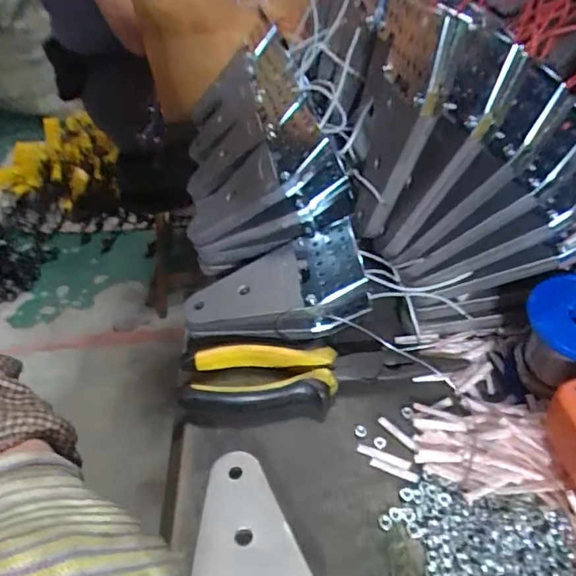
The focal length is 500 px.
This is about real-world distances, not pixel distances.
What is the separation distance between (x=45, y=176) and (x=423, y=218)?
2.257 m

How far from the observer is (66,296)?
1734 millimetres

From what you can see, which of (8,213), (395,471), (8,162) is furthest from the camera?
(8,162)

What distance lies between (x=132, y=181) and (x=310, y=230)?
36.63 inches

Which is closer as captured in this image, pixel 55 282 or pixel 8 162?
pixel 55 282

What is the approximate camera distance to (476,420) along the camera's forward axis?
0.976 ft

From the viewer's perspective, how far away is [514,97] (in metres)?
0.236

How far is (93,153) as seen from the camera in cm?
231.7

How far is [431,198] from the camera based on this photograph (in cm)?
27.4

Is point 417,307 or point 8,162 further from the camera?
point 8,162

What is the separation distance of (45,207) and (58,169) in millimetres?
192

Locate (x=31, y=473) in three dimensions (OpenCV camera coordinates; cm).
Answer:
(-11.2, 8.1, 21.7)

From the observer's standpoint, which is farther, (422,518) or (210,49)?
(210,49)

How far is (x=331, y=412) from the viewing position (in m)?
0.318

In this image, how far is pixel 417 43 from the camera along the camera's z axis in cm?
25.0

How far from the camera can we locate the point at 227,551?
24.4 centimetres

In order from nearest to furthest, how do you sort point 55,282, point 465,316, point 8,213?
point 465,316, point 55,282, point 8,213

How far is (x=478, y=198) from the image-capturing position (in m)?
0.273

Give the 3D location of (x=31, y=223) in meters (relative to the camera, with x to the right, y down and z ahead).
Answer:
(-1.028, -0.258, 2.003)

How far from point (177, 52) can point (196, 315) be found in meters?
0.393

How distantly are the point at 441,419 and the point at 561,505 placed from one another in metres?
0.075

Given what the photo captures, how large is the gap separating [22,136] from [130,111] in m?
1.796

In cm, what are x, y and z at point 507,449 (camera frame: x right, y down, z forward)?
(12.0, 8.9, 27.3)
